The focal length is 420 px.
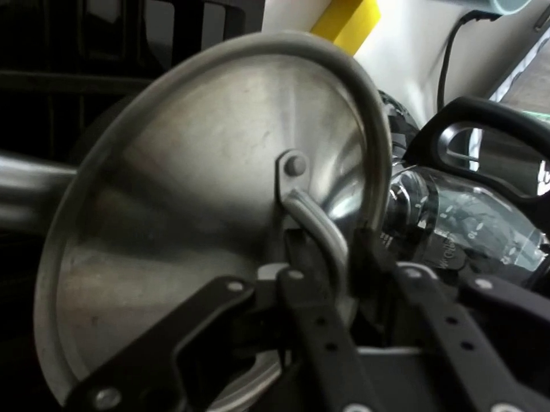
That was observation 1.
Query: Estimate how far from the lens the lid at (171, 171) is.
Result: 14.3 cm
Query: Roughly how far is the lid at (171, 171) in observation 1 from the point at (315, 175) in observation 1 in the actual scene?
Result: 6.9 cm
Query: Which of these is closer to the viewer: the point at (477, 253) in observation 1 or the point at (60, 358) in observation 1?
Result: the point at (60, 358) in observation 1
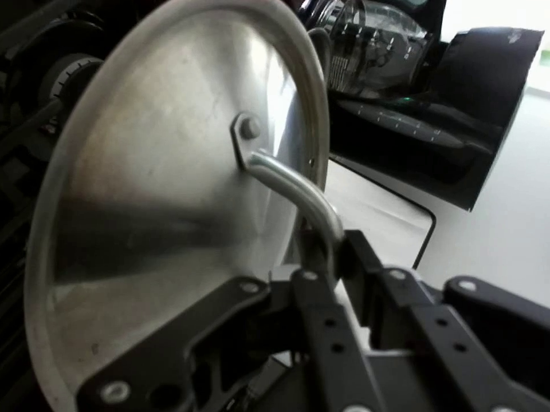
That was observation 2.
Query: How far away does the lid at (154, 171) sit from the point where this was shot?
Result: 15.6 cm
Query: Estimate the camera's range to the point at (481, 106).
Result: 47.7 cm
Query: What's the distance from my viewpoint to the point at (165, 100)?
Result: 15.2 cm
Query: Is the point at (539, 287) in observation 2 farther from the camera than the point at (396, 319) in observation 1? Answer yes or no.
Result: yes
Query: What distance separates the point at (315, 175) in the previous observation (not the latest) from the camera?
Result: 18.6 cm
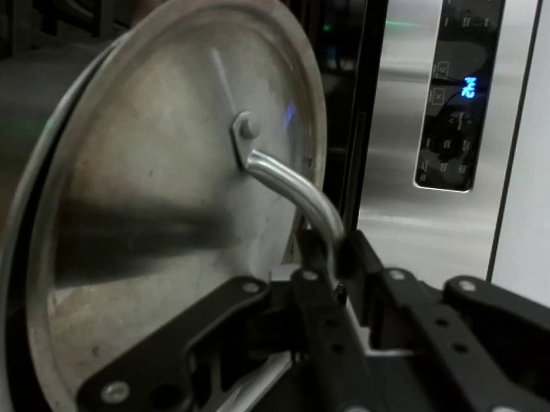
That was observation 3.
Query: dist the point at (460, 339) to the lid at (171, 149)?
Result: 10.7 cm
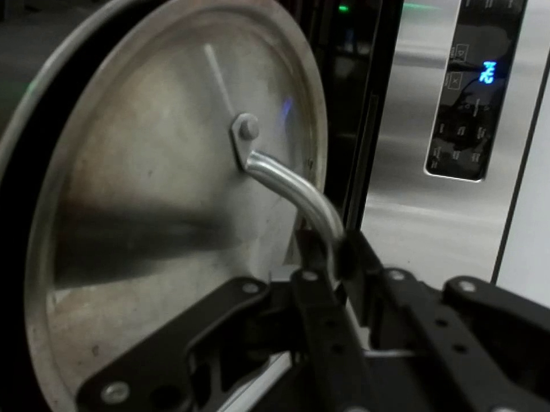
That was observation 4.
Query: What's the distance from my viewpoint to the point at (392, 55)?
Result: 53.1 cm
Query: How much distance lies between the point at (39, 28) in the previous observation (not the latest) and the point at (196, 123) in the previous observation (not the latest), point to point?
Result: 12.7 cm
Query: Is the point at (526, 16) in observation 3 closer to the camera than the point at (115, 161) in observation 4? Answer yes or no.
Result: no
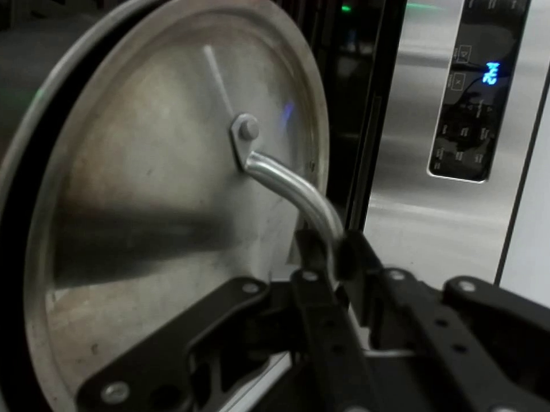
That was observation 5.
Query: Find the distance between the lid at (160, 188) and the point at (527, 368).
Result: 12.1 cm
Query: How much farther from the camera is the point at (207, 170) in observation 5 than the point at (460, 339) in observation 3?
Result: 7.0 cm
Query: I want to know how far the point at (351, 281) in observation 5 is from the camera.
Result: 15.4 cm
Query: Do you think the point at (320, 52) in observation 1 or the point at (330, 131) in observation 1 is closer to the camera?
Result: the point at (320, 52) in observation 1
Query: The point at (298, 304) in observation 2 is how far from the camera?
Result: 11.1 cm
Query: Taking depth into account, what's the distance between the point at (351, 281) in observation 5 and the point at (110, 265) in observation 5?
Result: 8.5 cm
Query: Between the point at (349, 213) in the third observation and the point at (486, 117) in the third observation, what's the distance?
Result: 20.1 cm
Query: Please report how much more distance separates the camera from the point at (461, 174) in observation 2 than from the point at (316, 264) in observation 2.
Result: 36.5 cm
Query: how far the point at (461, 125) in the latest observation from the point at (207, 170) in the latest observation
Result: 44.3 cm
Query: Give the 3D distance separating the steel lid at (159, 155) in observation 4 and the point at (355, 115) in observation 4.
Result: 44.5 cm
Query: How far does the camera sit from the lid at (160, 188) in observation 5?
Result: 14.8 cm
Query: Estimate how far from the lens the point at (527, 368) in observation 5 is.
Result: 10.8 cm
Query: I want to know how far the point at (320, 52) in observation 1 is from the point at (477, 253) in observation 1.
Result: 19.3 cm
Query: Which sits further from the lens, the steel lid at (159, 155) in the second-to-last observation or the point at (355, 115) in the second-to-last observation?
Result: the point at (355, 115) in the second-to-last observation
